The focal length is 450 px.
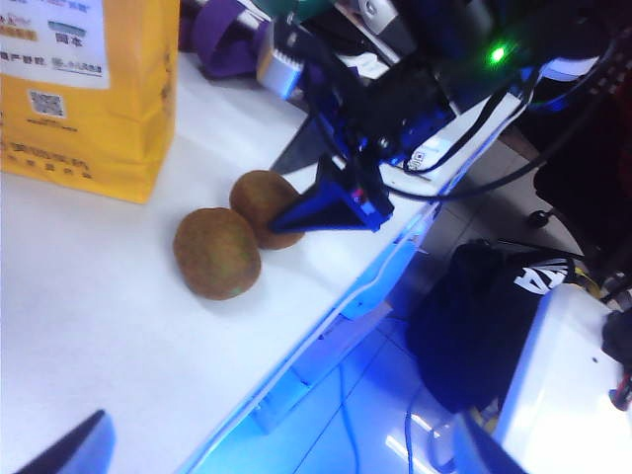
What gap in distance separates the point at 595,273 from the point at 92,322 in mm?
1247

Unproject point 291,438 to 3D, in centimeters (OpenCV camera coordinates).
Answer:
(-7.4, 45.4, 101.7)

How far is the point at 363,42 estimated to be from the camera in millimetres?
549

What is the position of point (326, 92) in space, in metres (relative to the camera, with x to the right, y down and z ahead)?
(0.001, -0.099, 0.305)

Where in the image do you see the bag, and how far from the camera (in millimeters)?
(89, 89), 278 millimeters

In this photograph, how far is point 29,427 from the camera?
0.263 m

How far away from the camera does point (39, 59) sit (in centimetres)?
25.9

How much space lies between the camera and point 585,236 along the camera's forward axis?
1273 millimetres

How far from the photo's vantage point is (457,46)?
0.279 metres

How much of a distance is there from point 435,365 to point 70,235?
101.8 cm

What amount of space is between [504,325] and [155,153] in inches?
35.11

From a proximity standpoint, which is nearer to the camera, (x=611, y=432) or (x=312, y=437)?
(x=611, y=432)

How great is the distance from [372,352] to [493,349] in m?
0.314

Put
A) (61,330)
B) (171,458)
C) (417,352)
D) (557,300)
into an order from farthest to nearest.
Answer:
(417,352) → (557,300) → (61,330) → (171,458)

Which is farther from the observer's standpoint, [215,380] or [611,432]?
[611,432]

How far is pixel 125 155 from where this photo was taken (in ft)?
1.073

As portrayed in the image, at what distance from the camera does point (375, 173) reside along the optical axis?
29.7 cm

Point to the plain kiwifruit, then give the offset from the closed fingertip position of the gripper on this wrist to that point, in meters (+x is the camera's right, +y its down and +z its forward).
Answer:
(260,199), offset (-0.041, -0.068, 0.256)

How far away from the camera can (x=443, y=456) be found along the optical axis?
1.107 m
